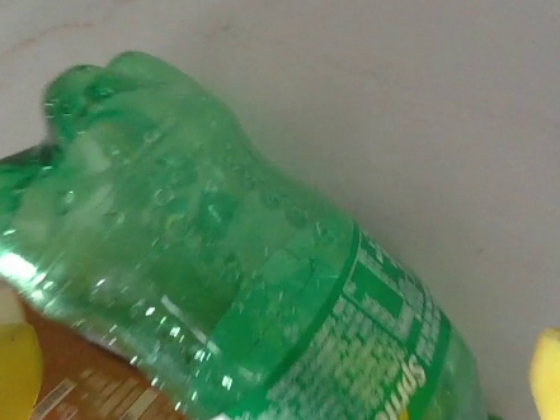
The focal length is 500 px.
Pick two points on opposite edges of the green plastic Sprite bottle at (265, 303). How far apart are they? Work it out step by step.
True size ≈ 5.6 cm
Edges: (174, 405), (345, 214)
Apparent size = sqrt((345 - 174)^2 + (405 - 214)^2) = 256 px
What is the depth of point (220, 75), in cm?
15.1
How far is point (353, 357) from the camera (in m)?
0.098
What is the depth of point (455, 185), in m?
0.149
